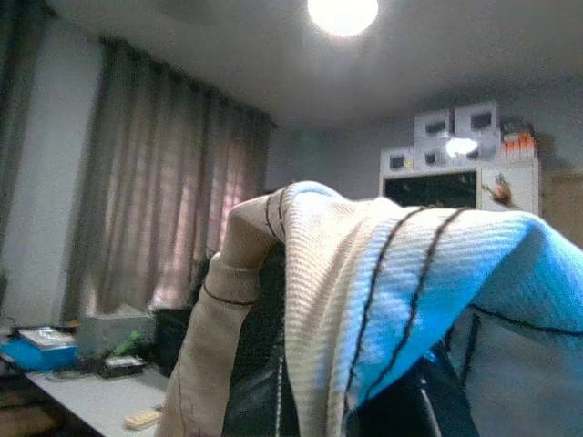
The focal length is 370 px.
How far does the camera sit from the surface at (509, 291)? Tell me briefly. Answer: The camera depth at the surface at (509, 291) is 6.8 cm.
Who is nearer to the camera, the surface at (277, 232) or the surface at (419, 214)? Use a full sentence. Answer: Comparing how far the surface at (277, 232) and the surface at (419, 214) are from the camera, the nearer is the surface at (419, 214).
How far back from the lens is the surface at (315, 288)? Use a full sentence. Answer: From where the picture was taken, the surface at (315, 288) is about 6.3 cm away.
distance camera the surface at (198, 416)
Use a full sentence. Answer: Relative to the camera, the surface at (198, 416) sits at a depth of 11.1 cm.
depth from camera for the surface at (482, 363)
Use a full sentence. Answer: From the lens, the surface at (482, 363) is about 8.3 cm away.
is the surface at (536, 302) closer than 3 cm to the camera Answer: No
